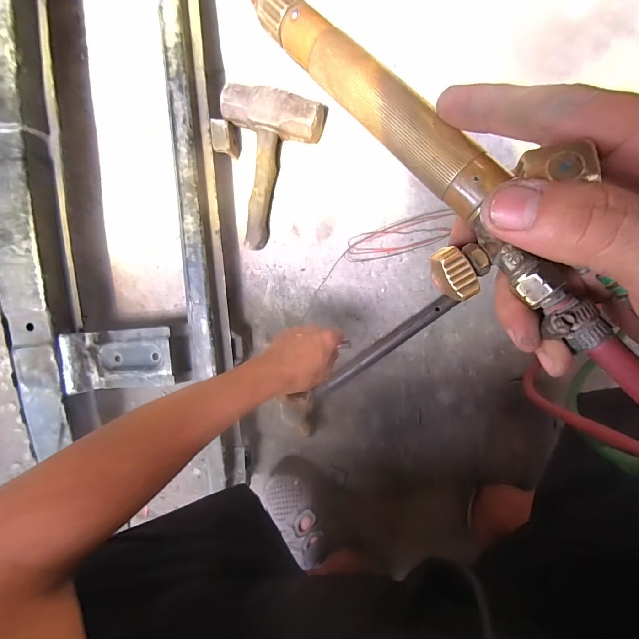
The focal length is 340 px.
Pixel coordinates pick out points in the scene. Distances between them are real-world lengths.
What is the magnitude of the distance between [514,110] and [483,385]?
512 mm

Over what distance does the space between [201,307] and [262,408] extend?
0.670 ft

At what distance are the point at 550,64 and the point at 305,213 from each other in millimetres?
447

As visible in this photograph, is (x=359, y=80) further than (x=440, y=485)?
No

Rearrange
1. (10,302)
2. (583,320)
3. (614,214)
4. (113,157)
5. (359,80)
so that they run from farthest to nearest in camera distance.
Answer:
(113,157) → (10,302) → (359,80) → (583,320) → (614,214)

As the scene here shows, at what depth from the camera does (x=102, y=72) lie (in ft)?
2.06

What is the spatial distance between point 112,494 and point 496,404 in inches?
20.92

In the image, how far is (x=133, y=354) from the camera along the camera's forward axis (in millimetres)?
545

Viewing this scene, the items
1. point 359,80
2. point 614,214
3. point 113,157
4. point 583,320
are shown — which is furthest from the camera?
point 113,157

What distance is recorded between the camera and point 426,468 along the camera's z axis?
1.924 ft

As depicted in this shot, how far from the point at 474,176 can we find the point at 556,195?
1.91 inches

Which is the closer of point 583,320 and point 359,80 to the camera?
point 583,320

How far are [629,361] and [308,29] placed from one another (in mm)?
214

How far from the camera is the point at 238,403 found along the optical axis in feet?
1.06

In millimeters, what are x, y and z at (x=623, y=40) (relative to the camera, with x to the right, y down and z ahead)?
(454, -417, 497)

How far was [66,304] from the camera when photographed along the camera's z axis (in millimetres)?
556

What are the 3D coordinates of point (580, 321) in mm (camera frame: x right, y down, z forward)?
(103, 1, 132)

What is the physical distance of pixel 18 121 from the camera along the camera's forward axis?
0.53 metres

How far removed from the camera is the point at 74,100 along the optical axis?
0.63 meters

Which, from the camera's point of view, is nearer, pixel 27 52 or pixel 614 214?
pixel 614 214

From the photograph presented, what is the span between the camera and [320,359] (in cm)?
40.7

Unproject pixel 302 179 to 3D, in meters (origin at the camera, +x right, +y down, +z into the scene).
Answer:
(-0.030, -0.239, 0.576)

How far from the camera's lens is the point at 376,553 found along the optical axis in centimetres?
56.6
